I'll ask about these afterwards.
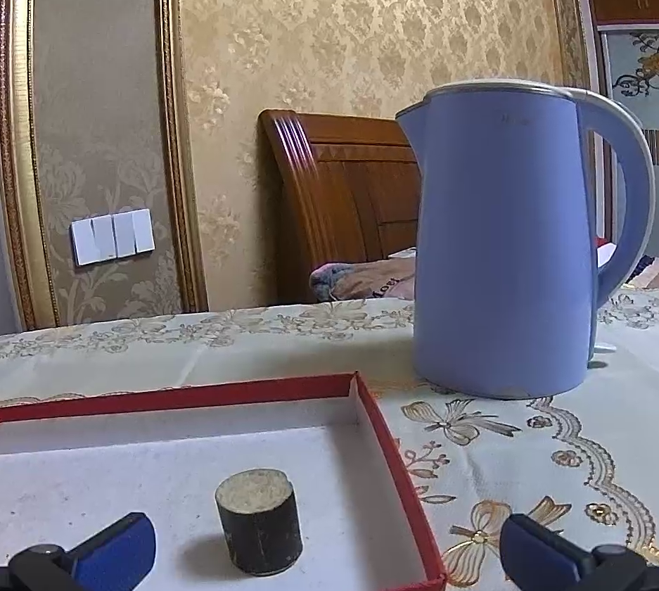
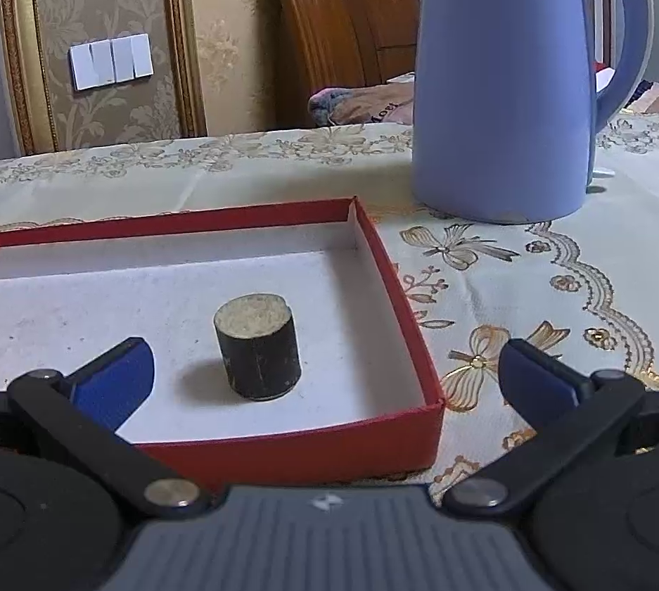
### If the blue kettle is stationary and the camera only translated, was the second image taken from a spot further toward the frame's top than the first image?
No

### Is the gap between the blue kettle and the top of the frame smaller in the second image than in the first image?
Yes

